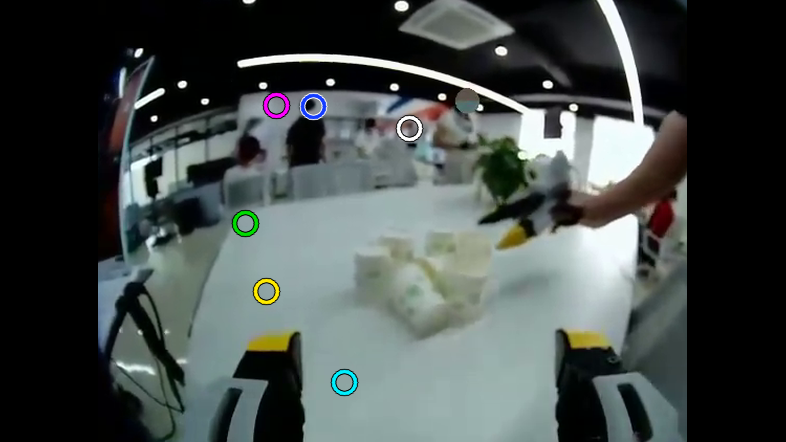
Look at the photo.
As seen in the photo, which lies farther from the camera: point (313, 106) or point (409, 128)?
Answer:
point (409, 128)
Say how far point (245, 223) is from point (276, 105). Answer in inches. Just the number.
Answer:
172
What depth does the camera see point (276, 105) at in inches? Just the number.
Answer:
149
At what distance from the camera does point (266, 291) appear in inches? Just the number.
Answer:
13
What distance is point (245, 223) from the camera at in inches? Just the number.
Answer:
28
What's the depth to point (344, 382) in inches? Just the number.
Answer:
7
